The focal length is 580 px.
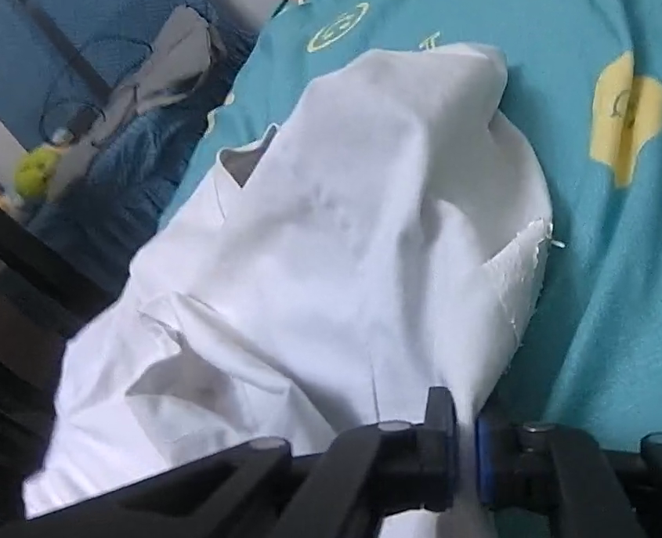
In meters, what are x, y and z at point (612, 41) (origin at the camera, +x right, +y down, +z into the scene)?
(0.133, -0.114, 0.246)

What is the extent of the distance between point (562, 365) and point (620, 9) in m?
0.193

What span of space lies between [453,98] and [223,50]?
88.7cm

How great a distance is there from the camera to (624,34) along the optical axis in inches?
9.31

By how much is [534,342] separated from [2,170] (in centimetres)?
179.9

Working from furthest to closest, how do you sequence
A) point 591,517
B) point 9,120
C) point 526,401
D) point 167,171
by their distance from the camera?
1. point 9,120
2. point 167,171
3. point 526,401
4. point 591,517

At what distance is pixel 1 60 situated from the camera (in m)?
1.199

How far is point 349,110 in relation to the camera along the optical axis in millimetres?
190

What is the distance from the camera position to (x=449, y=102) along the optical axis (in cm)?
19.0

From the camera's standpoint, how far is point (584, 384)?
16.5cm

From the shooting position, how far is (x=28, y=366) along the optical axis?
150.8 cm

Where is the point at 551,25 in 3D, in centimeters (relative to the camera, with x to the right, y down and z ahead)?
(12.1, -14.1, 29.5)

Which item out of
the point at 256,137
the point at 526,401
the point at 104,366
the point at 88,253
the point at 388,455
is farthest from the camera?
the point at 88,253

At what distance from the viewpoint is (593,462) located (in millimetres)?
76

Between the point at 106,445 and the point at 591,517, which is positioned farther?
the point at 106,445

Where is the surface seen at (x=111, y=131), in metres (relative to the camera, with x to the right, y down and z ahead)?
(-0.394, -0.235, 0.956)

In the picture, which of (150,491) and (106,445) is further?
(106,445)

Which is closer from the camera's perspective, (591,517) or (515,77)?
(591,517)

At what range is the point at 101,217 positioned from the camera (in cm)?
103.5

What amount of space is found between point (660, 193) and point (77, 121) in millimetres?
1237

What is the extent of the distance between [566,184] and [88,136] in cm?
105.3

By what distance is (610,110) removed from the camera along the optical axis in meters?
0.217

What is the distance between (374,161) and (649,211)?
0.322ft
